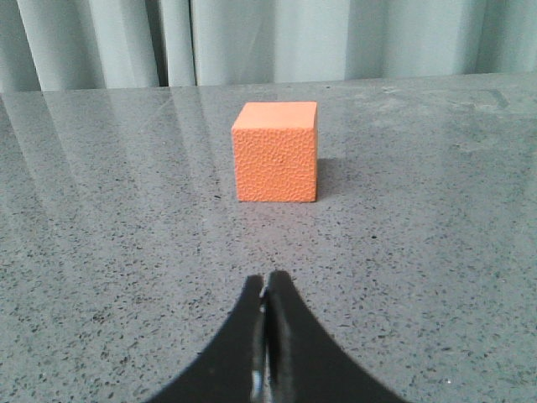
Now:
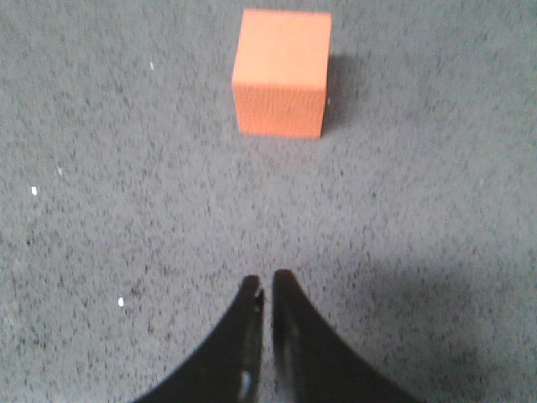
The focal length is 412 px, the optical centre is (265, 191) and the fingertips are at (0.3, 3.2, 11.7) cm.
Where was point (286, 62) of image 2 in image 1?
[279, 119]
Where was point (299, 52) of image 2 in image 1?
[290, 115]
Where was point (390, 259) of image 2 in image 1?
[400, 284]
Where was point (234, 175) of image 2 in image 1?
[229, 227]
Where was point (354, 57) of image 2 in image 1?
[343, 159]
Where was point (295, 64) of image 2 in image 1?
[286, 119]
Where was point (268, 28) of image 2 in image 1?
[265, 108]
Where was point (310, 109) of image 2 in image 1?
[303, 159]
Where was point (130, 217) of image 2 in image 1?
[113, 259]
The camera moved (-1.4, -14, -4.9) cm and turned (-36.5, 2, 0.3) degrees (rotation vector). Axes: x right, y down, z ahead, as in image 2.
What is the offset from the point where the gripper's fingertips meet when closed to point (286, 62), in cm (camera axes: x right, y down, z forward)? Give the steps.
In image 1: (279, 119)
Lens distortion: small
With the camera's turn undone = (279, 119) rotated by (36.5, -2, -0.3) degrees = (265, -242)
Disparity in y = -242 - 62 = -304 px
Pixels from centre = -242 - 191 = -433 px
Depth = (focal length × move down - pixels from centre × move ahead) / disparity = (412 × (-14) - (-433) × (-4.9)) / (-304) = (-5768 - 2121.7) / (-304) = -7889.7 / (-304) = 26.0 cm
Right of the camera = (x - centre x) × depth / focal length = (286 - 265) × 26.0 / 412 = 1.3 cm
Down from the camera = (y - centre y) × depth / focal length = (62 - 191) × 26.0 / 412 = -8.1 cm
Offset = (right, down, depth) - fingertips = (1.3, -8.1, 26.0) - (0.3, 3.2, 11.7) = (1.0, -11.3, 14.3) cm
If I closed now, would that point be between the fingertips? no
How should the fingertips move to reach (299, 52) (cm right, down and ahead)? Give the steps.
In image 1: (290, 115)
Lens distortion: small
With the camera's turn undone = (290, 115) rotated by (36.5, -2, -0.3) degrees = (281, -250)
Disparity in y = -250 - 52 = -302 px
Pixels from centre = -250 - 191 = -441 px
Depth = (focal length × move down - pixels from centre × move ahead) / disparity = (412 × (-14) - (-441) × (-4.9)) / (-302) = (-5768 - 2160.9) / (-302) = -7928.9 / (-302) = 26.3 cm
Right of the camera = (x - centre x) × depth / focal length = (299 - 265) × 26.3 / 412 = 2.2 cm
Down from the camera = (y - centre y) × depth / focal length = (52 - 191) × 26.3 / 412 = -8.9 cm
Offset = (right, down, depth) - fingertips = (2.2, -8.9, 26.3) - (0.3, 3.2, 11.7) = (1.9, -12.1, 14.6) cm
If I closed now, would that point be between the fingertips? no
